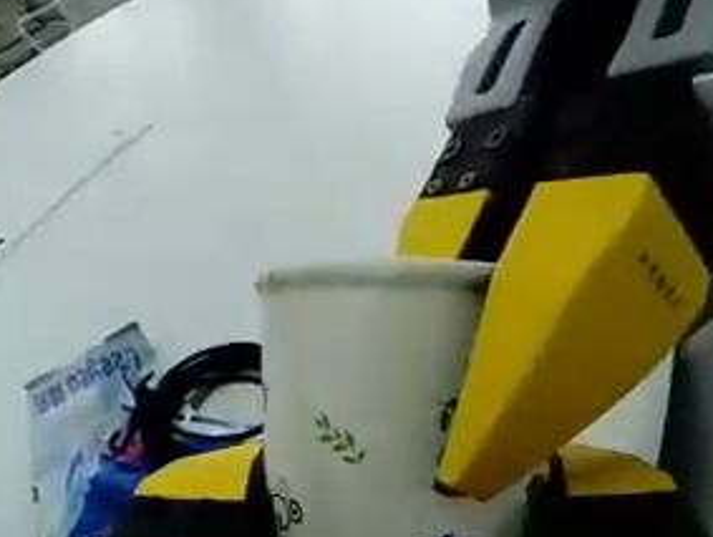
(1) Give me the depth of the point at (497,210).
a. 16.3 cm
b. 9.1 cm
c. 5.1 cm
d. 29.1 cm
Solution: b
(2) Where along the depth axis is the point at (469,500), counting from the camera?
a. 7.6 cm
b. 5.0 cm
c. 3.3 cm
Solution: a
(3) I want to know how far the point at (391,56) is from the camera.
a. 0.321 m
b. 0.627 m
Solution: b
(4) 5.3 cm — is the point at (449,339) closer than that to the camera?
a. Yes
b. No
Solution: b
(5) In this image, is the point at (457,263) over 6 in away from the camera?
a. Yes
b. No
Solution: b
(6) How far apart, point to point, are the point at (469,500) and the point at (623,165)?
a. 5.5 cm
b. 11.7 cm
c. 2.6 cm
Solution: a
